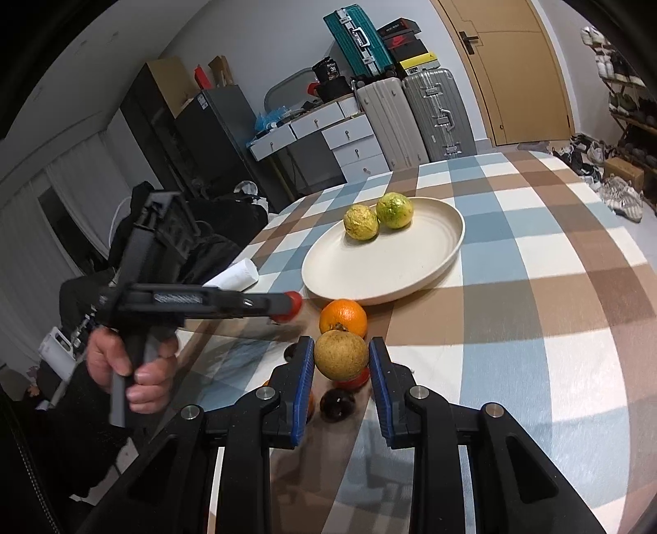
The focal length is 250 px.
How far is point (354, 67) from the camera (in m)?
1.25
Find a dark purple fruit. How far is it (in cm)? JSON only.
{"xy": [338, 403], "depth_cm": 15.8}
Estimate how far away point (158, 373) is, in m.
0.17
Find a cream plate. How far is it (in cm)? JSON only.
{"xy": [386, 268], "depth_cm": 27.5}
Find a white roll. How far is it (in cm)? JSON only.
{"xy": [240, 275], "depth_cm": 39.1}
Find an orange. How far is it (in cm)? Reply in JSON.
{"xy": [343, 314], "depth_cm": 20.0}
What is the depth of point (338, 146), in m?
1.65
